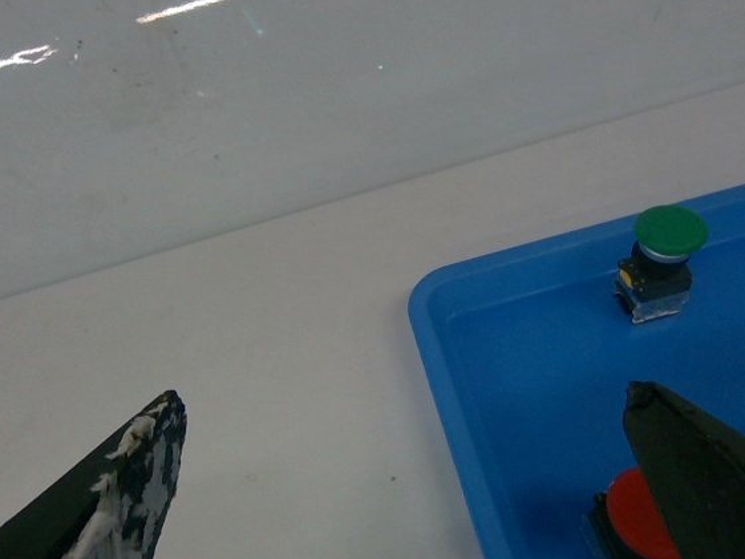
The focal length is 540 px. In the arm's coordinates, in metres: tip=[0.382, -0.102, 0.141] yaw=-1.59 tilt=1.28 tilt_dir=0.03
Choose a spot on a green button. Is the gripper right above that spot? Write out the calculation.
Green button: pixel (671, 230)
Where the gripper would land: below the picture
Error right in the picture ≈ 0.150 m
Error up in the picture ≈ 0.180 m
Picture right, in the arm's axes = (cos(yaw), sin(yaw)) = (cos(-1.59), sin(-1.59)) = (-0.019, -1.000)
Picture up, in the arm's axes = (-sin(yaw), cos(yaw)) = (1.000, -0.019)
Move = error right × picture right + error up × picture up = 0.150 × (-0.019, -1.000) + 0.180 × (1.000, -0.019) = (0.177, -0.153) m
Target = tip + move = (0.382, -0.102) + (0.177, -0.153) = (0.559, -0.255) m
Length of the move = √(0.177² + (-0.153)²) = 0.234 m
Lined up (within 0.02 m)? 0.234 ≥ 0.02, so no
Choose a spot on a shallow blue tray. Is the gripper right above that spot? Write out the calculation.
Shallow blue tray: pixel (531, 349)
Where the gripper would land: below the picture
Error right in the picture ≈ 0.069 m
Error up in the picture ≈ 0.160 m
Picture right, in the arm's axes = (cos(yaw), sin(yaw)) = (cos(-1.59), sin(-1.59)) = (-0.019, -1.000)
Picture up, in the arm's axes = (-sin(yaw), cos(yaw)) = (1.000, -0.019)
Move = error right × picture right + error up × picture up = 0.069 × (-0.019, -1.000) + 0.160 × (1.000, -0.019) = (0.159, -0.072) m
Target = tip + move = (0.382, -0.102) + (0.159, -0.072) = (0.541, -0.174) m
Length of the move = √(0.159² + (-0.072)²) = 0.175 m
Lined up (within 0.02 m)? 0.175 ≥ 0.02, so no
